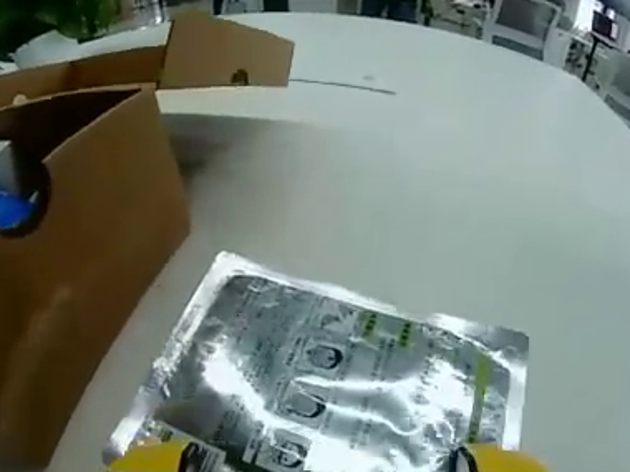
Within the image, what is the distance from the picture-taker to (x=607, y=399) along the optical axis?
0.377 feet

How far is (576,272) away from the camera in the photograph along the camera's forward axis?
0.175 metres

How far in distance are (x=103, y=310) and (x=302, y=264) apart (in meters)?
0.098

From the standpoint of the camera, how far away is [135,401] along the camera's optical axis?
0.121 metres

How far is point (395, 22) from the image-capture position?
0.779m

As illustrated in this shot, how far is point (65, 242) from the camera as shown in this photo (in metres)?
0.104

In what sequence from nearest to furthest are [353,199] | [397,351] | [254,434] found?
1. [254,434]
2. [397,351]
3. [353,199]

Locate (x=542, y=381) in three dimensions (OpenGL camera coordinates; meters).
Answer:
(0.106, -0.063, -0.126)

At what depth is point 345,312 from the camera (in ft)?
0.506

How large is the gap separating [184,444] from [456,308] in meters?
0.132

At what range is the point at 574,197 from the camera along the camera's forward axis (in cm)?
23.5

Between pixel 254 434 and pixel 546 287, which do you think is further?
pixel 546 287

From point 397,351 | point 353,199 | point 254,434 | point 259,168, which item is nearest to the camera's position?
point 254,434

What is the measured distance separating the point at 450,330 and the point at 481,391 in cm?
3.3

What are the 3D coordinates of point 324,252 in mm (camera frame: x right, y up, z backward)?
(5, -9, -181)

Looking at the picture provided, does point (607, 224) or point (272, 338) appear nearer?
point (272, 338)

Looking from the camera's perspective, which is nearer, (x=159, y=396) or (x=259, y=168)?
(x=159, y=396)

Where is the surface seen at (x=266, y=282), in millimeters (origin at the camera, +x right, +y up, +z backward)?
(-23, -22, -166)

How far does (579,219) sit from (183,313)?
0.278m

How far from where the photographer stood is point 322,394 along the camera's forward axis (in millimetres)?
126

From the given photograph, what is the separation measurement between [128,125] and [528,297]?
20.8 centimetres

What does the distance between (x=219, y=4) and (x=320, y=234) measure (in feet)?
15.931

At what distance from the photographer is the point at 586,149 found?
1.040ft
